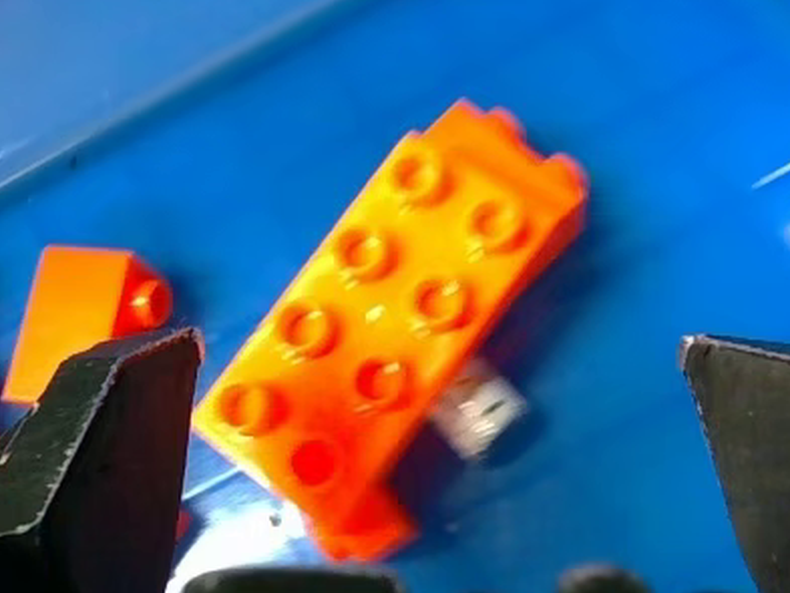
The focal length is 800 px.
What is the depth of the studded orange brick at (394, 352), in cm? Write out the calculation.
Real span ≈ 7.1 cm
Endpoints: (284, 497), (545, 155)
Span in the image = √((545 − 284)² + (497 − 155)²) = 430 px
Depth = focal length × real span ÷ span in the image = 800 × 7.1 ÷ 430 = 13.2 cm
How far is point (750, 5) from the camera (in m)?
0.150
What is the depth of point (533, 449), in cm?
13.6
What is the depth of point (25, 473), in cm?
6.3
